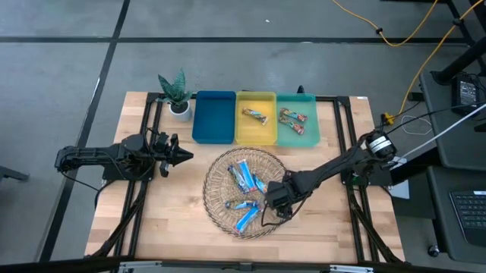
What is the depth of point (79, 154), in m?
0.85
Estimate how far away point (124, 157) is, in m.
0.85
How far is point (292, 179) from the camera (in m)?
0.76
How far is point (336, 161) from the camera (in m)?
0.69
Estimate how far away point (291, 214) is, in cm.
87.3
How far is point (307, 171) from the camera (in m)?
0.73
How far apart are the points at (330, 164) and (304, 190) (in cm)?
11.1
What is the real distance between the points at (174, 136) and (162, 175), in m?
0.17
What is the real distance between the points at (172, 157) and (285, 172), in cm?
42.7
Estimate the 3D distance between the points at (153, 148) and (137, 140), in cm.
8.1
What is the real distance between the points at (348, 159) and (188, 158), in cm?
53.7
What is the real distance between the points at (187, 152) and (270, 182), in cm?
32.7
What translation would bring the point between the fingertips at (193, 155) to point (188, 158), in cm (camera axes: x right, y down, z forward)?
-1.5, 0.8, -0.7
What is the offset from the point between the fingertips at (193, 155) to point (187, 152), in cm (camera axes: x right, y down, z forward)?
-2.2, -1.1, -0.2
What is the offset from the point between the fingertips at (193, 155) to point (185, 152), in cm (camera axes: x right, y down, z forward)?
-2.8, -1.4, -0.2
